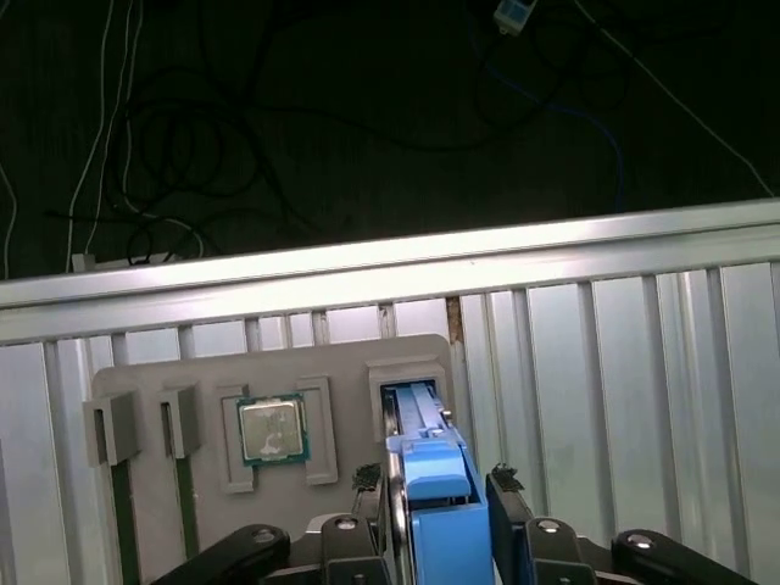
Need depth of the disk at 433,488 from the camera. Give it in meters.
0.128
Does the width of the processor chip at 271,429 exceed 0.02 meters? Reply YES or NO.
YES.
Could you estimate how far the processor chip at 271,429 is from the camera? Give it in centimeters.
26.4
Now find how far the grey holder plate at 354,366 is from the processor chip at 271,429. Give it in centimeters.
5.7
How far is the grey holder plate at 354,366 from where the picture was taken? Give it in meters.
0.278
